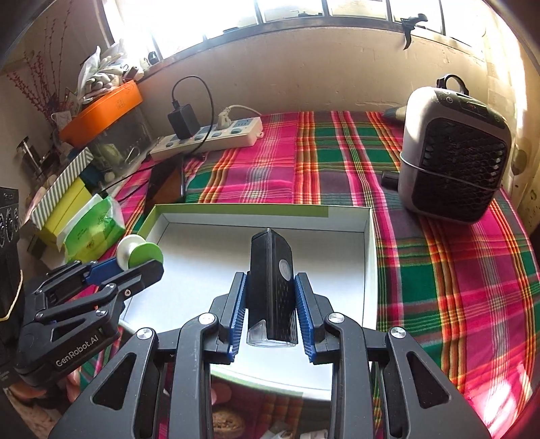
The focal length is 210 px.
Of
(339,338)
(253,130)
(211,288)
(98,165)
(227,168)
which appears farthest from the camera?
(98,165)

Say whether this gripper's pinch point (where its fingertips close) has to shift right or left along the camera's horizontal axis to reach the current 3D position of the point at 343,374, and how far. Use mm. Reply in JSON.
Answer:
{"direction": "right", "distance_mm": 21}

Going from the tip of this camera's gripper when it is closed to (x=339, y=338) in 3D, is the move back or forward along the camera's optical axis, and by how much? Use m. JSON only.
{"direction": "back", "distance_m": 0.063}

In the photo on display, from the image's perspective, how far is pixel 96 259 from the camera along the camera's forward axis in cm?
24.6

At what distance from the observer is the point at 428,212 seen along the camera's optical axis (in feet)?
0.54

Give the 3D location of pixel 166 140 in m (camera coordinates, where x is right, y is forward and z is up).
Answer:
(-0.239, 0.414, 0.200)

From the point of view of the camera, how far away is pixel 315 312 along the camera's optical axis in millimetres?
80

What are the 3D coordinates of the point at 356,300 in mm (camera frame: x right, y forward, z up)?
(70, 148, -59)

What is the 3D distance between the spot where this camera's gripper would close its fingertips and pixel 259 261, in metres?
0.03

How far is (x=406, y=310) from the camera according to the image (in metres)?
0.13

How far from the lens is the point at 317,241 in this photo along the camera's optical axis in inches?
7.50

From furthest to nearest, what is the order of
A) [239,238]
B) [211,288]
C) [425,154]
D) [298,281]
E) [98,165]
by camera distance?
[98,165], [239,238], [211,288], [425,154], [298,281]

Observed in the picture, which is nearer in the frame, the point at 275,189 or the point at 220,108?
the point at 275,189

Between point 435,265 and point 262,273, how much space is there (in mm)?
164

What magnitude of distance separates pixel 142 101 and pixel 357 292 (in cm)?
65.0

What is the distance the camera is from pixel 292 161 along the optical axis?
0.28m

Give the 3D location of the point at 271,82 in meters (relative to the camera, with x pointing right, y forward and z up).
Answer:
(0.006, 0.384, 0.323)

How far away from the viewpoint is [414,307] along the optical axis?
0.13 meters

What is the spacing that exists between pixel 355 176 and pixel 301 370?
0.715ft

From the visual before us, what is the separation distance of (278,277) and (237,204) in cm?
10.8

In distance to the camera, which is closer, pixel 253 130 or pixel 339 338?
pixel 339 338

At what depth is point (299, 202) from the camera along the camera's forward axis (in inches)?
9.07

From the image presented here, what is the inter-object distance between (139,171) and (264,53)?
0.39 meters

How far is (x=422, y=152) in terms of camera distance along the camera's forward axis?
0.13 metres

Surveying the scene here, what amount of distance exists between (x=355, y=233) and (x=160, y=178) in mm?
324

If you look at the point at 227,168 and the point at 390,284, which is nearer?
the point at 390,284

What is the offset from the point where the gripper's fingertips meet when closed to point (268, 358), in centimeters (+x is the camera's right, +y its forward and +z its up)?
(-0.1, 0.7, -6.4)
